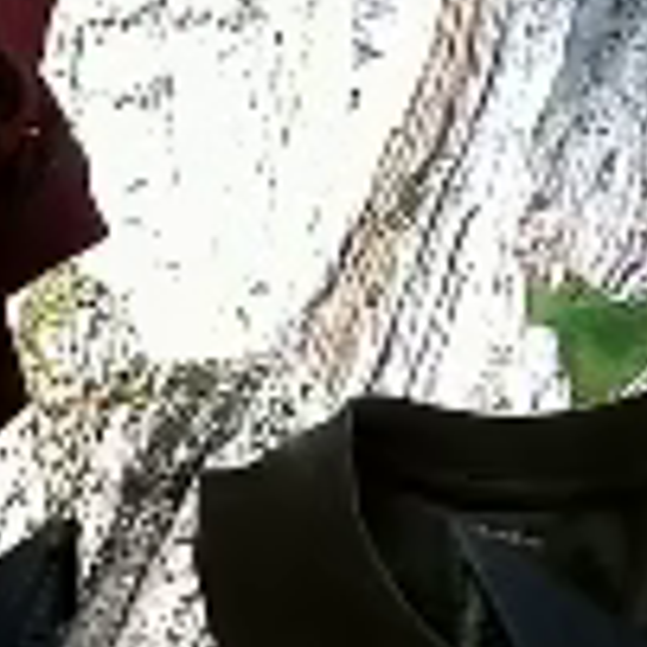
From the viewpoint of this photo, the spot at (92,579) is 508mm away.
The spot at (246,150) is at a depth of 528mm.
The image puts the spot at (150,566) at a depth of 515mm.
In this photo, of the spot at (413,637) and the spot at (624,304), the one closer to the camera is the spot at (413,637).
